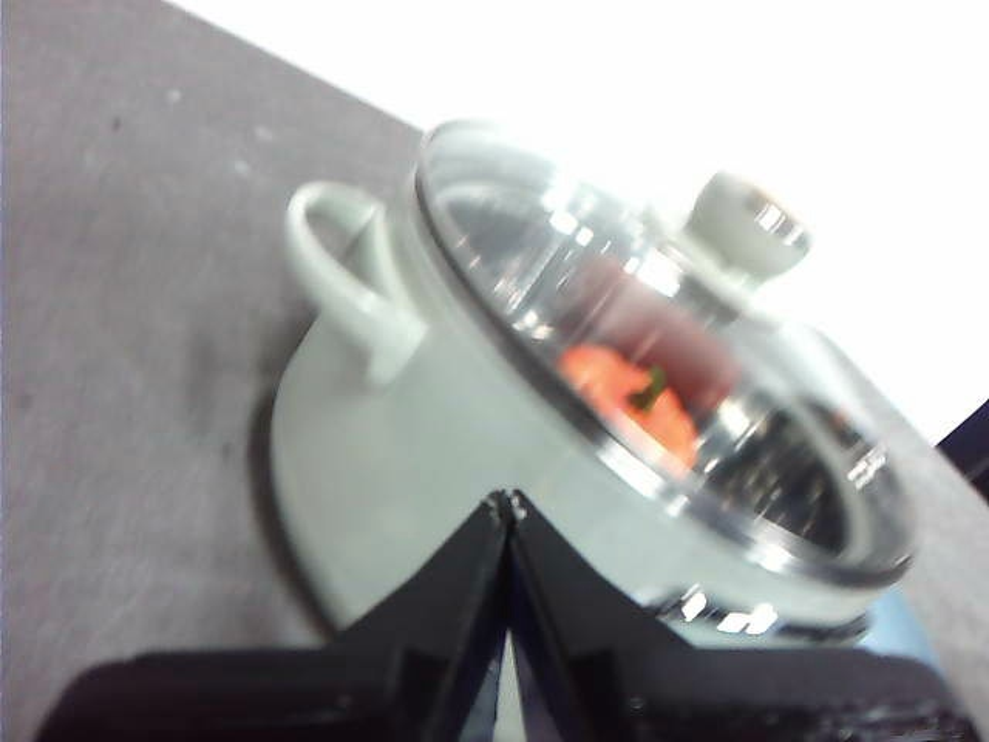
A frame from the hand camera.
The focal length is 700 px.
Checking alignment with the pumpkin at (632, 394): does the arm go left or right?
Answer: right
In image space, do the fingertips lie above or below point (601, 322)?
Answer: below
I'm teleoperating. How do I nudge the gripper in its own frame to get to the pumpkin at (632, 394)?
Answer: right 5.8 cm, down 5.0 cm, forward 18.0 cm
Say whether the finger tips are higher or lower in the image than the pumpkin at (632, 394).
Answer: lower
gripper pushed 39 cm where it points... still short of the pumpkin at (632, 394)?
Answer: no
